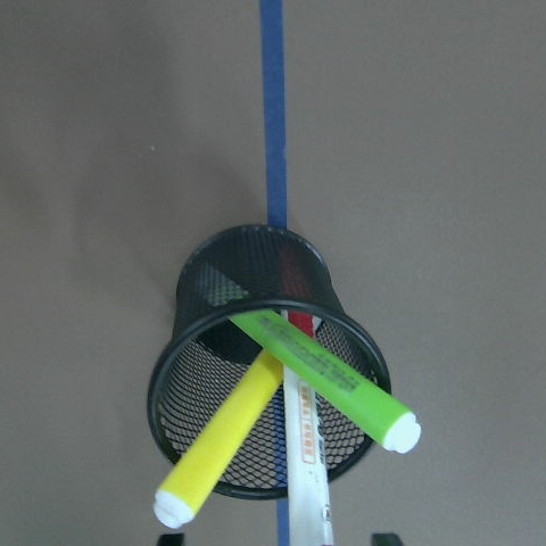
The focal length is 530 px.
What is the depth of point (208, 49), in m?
0.233
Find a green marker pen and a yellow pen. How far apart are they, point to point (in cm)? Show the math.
Green marker pen: at (327, 377), depth ~ 19.0 cm
Yellow pen: at (224, 437), depth ~ 19.1 cm
Offset in the image plane ~ 4.3 cm
Depth offset = 19.1 - 19.0 = 0.1 cm
Straight-line distance = sqrt(offset in the image plane**2 + depth offset**2) = sqrt(4.3**2 + 0.1**2) = 4.3 cm
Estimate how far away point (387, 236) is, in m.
0.270
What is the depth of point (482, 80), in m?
0.242
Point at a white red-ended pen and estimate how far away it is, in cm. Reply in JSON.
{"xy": [308, 461], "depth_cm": 19.2}
